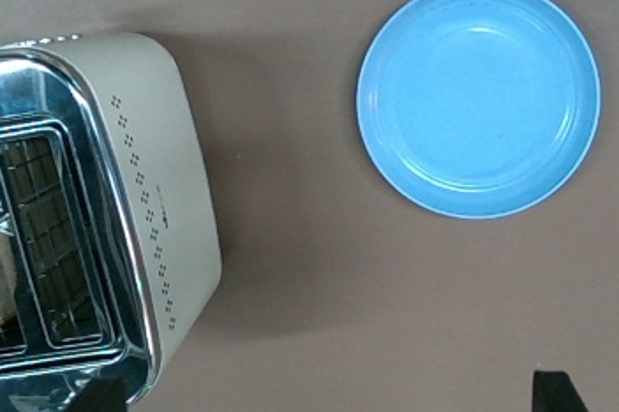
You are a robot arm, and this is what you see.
Would tapping the toaster from the right move it closer to the middle of the image?
=> no
Which vertical rule-of-thirds line is the toaster farther from: right or left?
=> right
